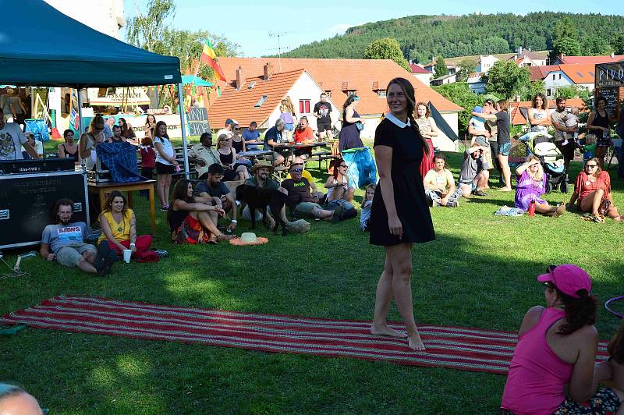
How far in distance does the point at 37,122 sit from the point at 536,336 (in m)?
22.1

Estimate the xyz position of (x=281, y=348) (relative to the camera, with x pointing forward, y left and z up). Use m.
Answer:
(4.79, 0.22, -1.03)

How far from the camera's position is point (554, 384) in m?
3.23

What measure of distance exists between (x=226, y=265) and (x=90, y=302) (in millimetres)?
1786

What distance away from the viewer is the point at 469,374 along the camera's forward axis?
14.0 feet

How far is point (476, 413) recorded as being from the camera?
12.4 ft

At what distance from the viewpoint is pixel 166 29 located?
124ft

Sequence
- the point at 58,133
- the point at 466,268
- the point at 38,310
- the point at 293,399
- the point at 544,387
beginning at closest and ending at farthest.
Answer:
the point at 544,387 → the point at 293,399 → the point at 38,310 → the point at 466,268 → the point at 58,133

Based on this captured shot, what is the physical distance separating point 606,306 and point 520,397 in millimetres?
2553

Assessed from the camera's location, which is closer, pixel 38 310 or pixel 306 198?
pixel 38 310

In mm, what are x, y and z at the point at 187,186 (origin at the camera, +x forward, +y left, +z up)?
(8727, 1649, 274)

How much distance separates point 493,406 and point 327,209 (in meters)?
6.74

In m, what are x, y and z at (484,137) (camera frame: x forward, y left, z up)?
(12.84, -3.37, 1.36)

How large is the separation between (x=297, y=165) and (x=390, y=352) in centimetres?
635

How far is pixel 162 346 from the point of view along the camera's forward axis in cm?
492

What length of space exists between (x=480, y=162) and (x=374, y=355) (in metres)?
8.72

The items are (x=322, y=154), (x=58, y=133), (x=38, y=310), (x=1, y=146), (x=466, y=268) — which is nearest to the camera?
(x=38, y=310)

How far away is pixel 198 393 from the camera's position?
4113 millimetres

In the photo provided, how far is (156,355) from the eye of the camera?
187 inches

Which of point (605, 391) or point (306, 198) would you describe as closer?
point (605, 391)

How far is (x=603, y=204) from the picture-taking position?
385 inches

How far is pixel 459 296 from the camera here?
6074mm
